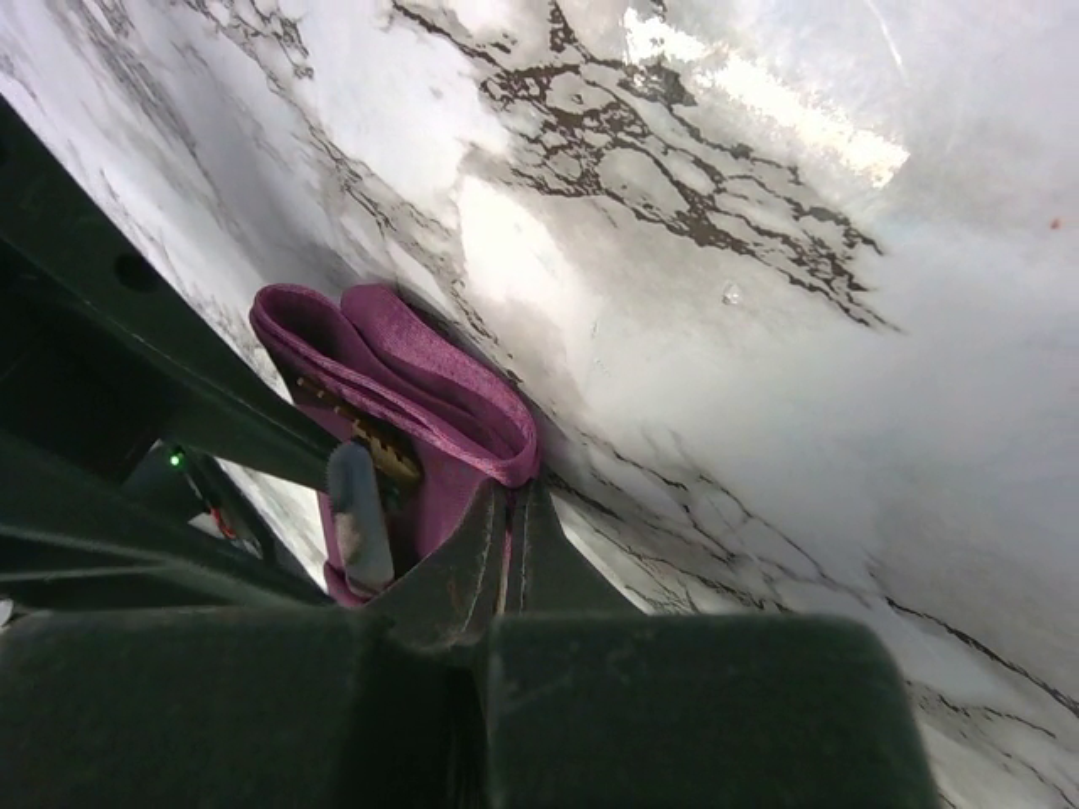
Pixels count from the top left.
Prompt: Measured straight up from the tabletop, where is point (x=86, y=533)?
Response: 0.080 metres

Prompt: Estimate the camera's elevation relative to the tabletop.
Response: 0.076 metres

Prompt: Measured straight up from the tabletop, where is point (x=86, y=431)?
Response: 0.068 metres

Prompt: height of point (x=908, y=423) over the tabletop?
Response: 0.000 metres

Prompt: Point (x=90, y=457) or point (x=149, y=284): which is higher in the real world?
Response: Point (x=90, y=457)

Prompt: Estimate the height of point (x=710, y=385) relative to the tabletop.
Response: 0.000 metres

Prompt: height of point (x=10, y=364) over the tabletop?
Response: 0.074 metres

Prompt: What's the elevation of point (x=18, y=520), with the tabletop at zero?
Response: 0.087 metres

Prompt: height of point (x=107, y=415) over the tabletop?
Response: 0.062 metres

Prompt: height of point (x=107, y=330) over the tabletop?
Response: 0.056 metres

